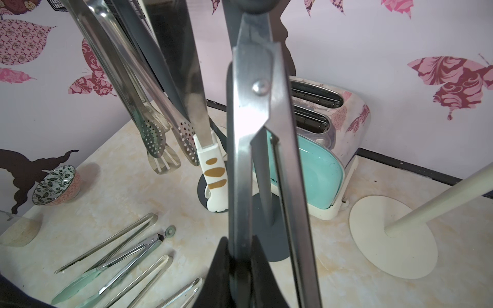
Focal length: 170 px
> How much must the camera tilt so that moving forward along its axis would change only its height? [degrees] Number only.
36
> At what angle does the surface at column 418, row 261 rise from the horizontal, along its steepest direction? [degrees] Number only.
2
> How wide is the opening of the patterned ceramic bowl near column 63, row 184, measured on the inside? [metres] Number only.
0.112
